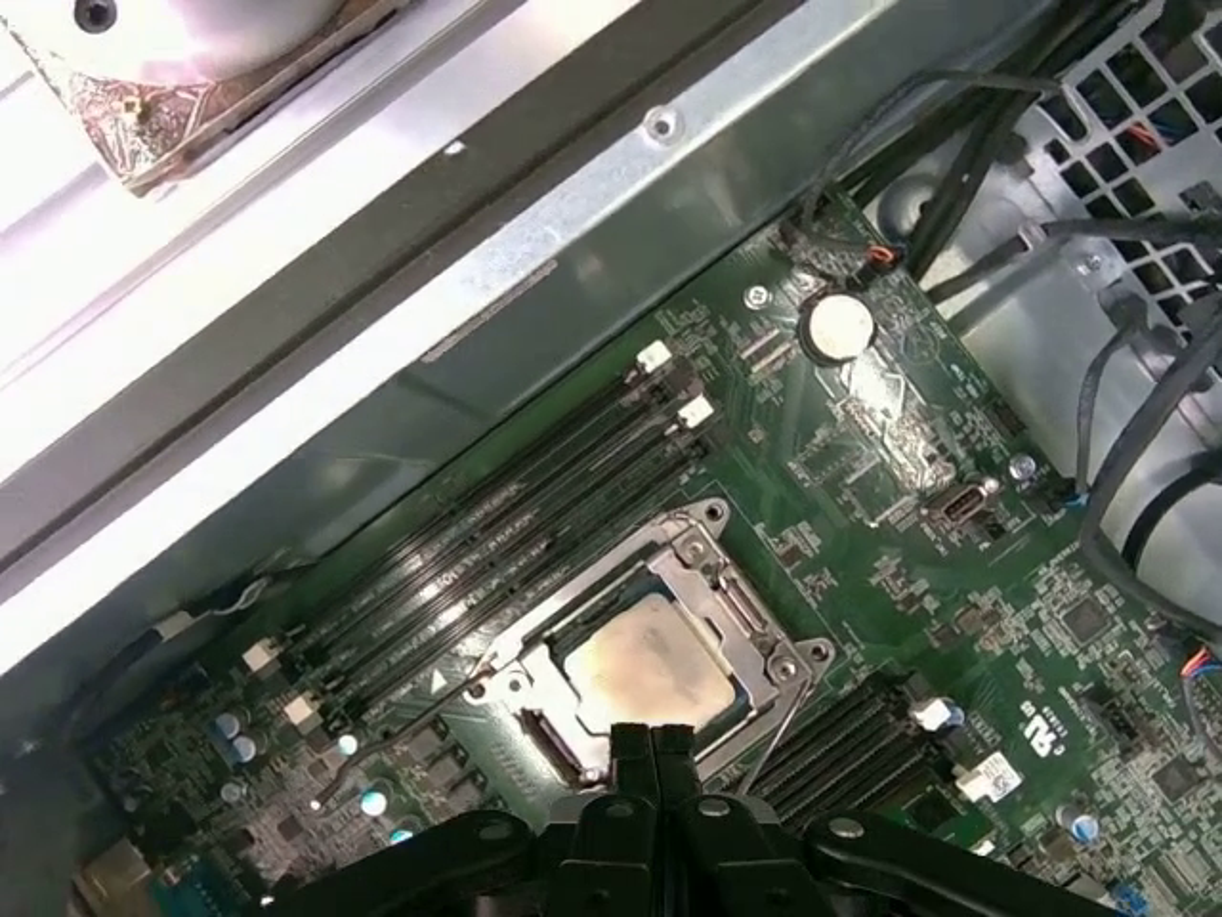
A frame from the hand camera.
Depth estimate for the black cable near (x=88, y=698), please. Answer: Approx. 18.6 centimetres
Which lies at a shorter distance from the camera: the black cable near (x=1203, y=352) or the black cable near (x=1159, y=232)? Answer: The black cable near (x=1203, y=352)
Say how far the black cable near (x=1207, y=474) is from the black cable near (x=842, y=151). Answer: Approx. 16.5 centimetres
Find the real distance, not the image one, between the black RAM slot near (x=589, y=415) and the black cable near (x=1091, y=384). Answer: Approx. 16.7 centimetres
